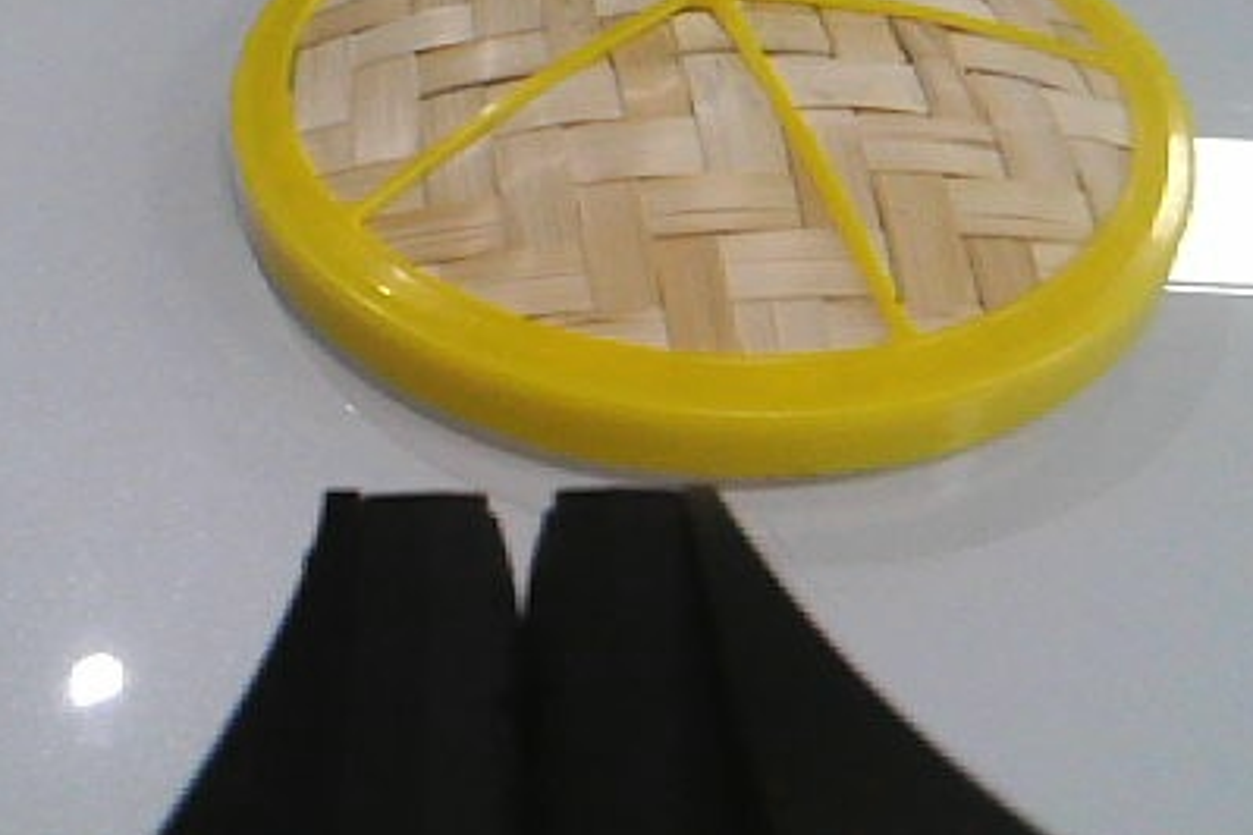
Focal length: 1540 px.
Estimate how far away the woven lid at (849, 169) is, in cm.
33.7
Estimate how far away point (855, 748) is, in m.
0.081
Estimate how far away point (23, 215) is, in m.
0.353
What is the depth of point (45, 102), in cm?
38.8
